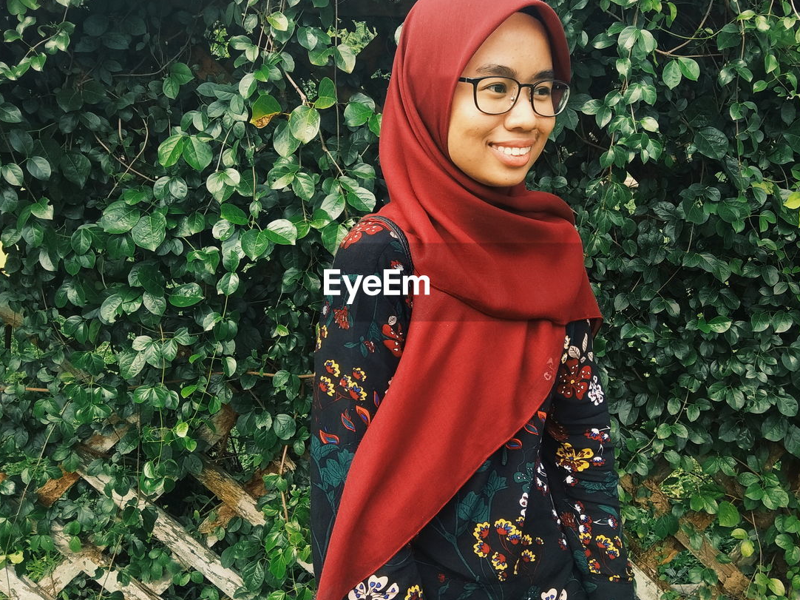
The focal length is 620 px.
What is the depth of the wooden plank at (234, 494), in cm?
183.8
